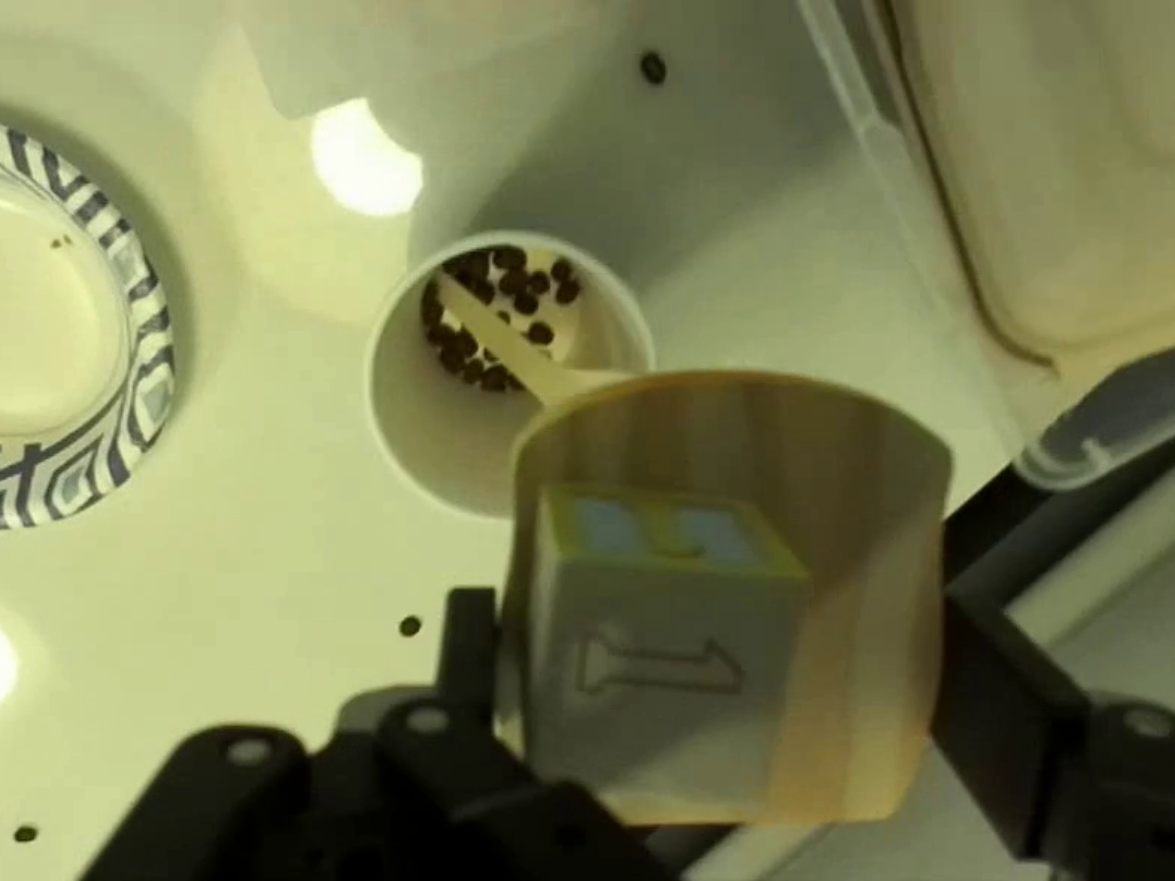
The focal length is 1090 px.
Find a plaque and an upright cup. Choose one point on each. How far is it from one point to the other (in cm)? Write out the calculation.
Plaque: pixel (877, 595), depth ~ 15.9 cm
Upright cup: pixel (445, 433), depth ~ 37.7 cm
Offset in the image plane ~ 8.8 cm
Depth offset = 37.7 - 15.9 = 21.8 cm
Straight-line distance = sqrt(offset in the image plane**2 + depth offset**2) = sqrt(8.8**2 + 21.8**2) = 23.5 cm
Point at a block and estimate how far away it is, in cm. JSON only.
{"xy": [665, 680], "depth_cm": 13.9}
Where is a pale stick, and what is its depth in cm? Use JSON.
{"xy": [494, 327], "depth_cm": 39.8}
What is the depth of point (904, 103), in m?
0.302
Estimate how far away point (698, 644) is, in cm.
13.7
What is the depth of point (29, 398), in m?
0.436
